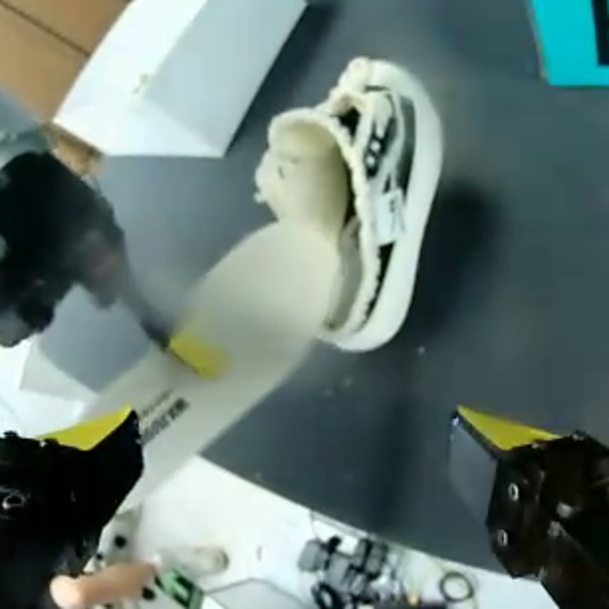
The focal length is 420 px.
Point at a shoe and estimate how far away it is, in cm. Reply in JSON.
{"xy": [352, 165], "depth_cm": 25.4}
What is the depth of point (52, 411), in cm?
152.0
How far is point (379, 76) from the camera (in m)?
0.324
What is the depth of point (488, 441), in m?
0.083
